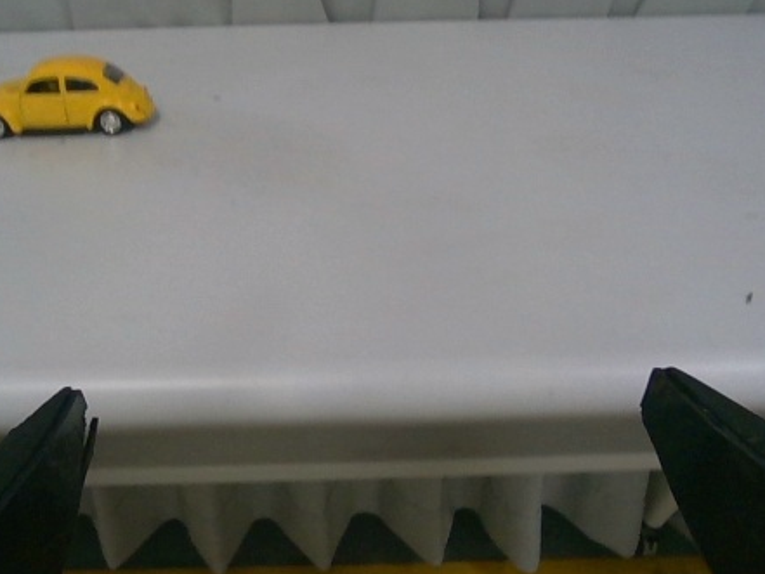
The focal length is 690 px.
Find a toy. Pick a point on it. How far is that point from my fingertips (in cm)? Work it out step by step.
Where the fingertips would meet: pixel (335, 392), depth ≈ 10.0 cm
Toy: pixel (70, 91), depth ≈ 46.0 cm
Ahead = object depth - fingertip depth = 46.0 - 10.0 = 36.0 cm
Right of the fingertips ≈ -14.9 cm
Down from the fingertips ≈ -12.0 cm
Straight-line distance = √(ahead² + right² + down²) = √(36.0² + (-14.9)² + (-12.0)²) = 40.8 cm
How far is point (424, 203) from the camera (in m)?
0.388
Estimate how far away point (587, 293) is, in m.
0.310
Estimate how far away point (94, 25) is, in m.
0.664
